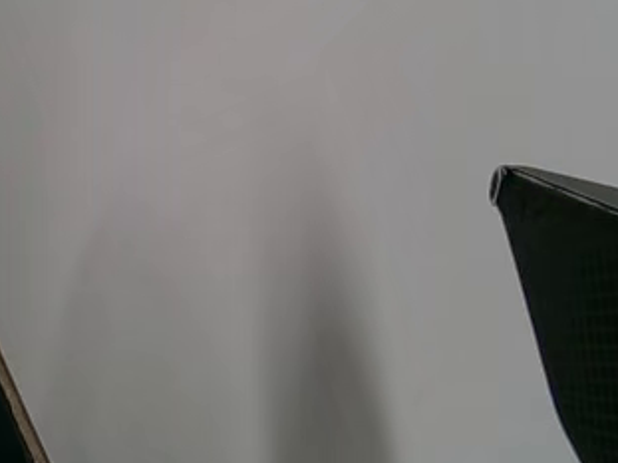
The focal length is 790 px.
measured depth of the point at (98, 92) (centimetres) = 15.3
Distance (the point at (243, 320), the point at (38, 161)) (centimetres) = 4.9
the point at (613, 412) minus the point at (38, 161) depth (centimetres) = -6.1
